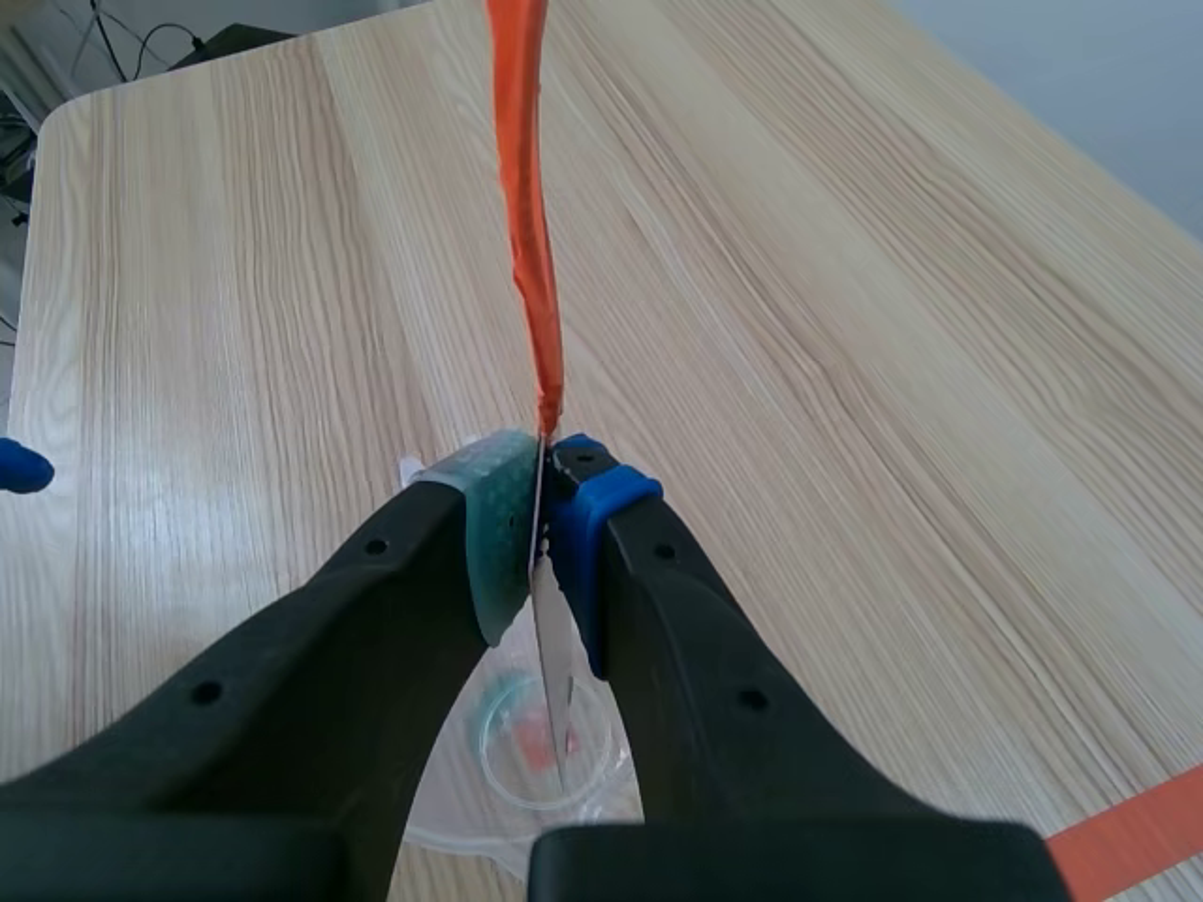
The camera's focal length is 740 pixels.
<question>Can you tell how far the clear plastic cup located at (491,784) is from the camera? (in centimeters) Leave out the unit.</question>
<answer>26</answer>
